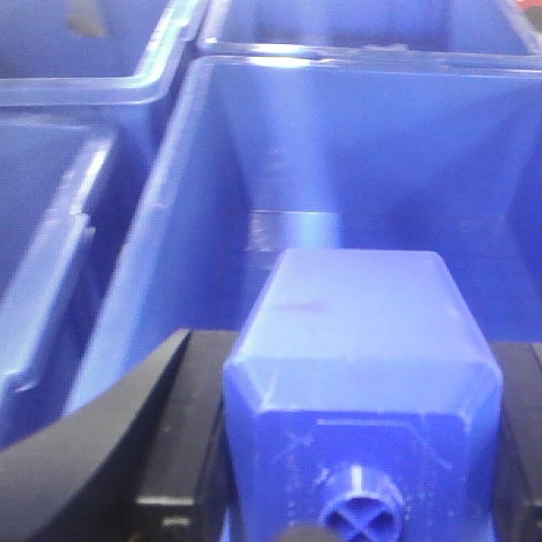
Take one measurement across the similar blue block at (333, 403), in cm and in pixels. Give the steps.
True size ≈ 4.1 cm
Opposite edges: (225, 403), (500, 403)
Apparent size = 500 - 225 = 275 px
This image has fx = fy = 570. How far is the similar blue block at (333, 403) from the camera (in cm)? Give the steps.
Distance from the camera = focal length * true size / apparent size = 570 * 4.1 / 275 = 8.5 cm
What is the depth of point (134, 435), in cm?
8.1
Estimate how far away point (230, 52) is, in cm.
53.9
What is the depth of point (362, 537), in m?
0.08
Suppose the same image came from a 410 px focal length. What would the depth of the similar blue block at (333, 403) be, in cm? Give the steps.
Distance from the camera = focal length * true size / apparent size = 410 * 4.1 / 275 = 6.1 cm
